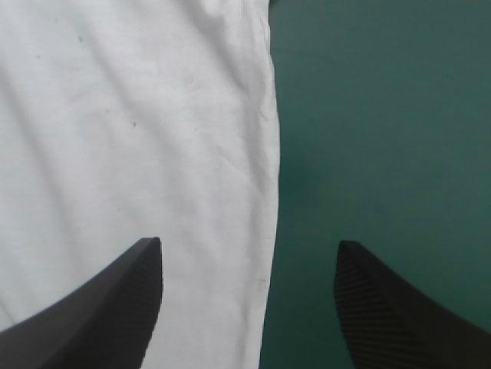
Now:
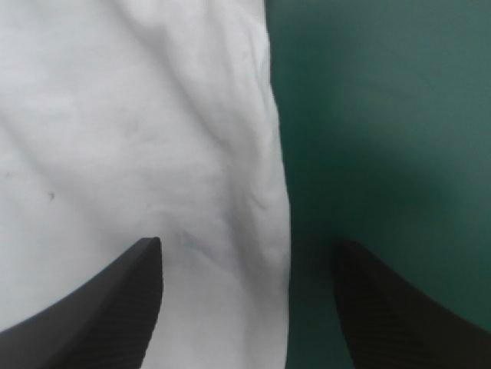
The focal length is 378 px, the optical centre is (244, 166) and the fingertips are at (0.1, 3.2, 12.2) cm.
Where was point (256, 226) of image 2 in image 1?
[262, 132]
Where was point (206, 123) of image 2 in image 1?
[235, 74]
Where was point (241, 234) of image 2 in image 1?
[251, 143]
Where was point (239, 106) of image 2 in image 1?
[255, 62]
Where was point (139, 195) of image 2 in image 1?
[191, 122]
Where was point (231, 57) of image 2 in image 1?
[254, 32]
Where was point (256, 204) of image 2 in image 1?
[262, 117]
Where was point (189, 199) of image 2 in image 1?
[220, 124]
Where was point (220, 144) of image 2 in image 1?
[241, 88]
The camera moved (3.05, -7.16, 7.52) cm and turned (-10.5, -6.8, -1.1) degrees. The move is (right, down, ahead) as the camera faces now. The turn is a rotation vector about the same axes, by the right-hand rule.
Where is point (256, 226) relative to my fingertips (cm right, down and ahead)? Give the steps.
In image 1: (262, 132)
Lens distortion: small
Without the rotation = (262, 132) rotated by (10.5, 6.8, 1.1) degrees = (310, 60)
Disparity in y = 60 - 226 = -166 px
Pixels from centre = 60 - 166 = -106 px
Depth = (focal length * move down - pixels from centre * move ahead) / disparity = (378 * (-7.16) - (-106) * 7.52) / (-166) = (-2706.48 - (-797.12)) / (-166) = -1909.36 / (-166) = 11.5 cm
Right of the camera = (x - centre x) * depth / focal length = (256 - 244) * 11.5 / 378 = 0.4 cm
Down from the camera = (y - centre y) * depth / focal length = (226 - 166) * 11.5 / 378 = 1.8 cm
Offset = (right, down, depth) - fingertips = (0.4, 1.8, 11.5) - (0.1, 3.2, 12.2) = (0.3, -1.4, -0.7) cm
Between the fingers? maybe
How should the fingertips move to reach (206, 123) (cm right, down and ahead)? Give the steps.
In image 1: (235, 74)
Lens distortion: small
Without the rotation = (235, 74) rotated by (10.5, 6.8, 1.1) degrees = (284, -4)
Disparity in y = -4 - 123 = -127 px
Pixels from centre = -4 - 166 = -170 px
Depth = (focal length * move down - pixels from centre * move ahead) / disparity = (378 * (-7.16) - (-170) * 7.52) / (-127) = (-2706.48 - (-1278.4)) / (-127) = -1428.08 / (-127) = 11.2 cm
Right of the camera = (x - centre x) * depth / focal length = (206 - 244) * 11.2 / 378 = -1.1 cm
Down from the camera = (y - centre y) * depth / focal length = (123 - 166) * 11.2 / 378 = -1.3 cm
Offset = (right, down, depth) - fingertips = (-1.1, -1.3, 11.2) - (0.1, 3.2, 12.2) = (-1.2, -4.5, -1.0) cm
Between the fingers? no
